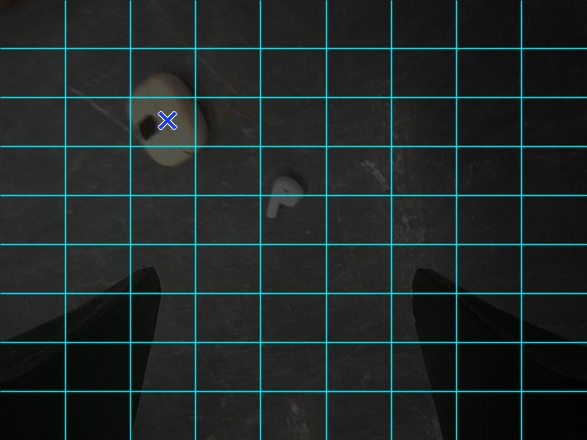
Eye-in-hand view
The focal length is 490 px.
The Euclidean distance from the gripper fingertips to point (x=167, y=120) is 17.0 centimeters.
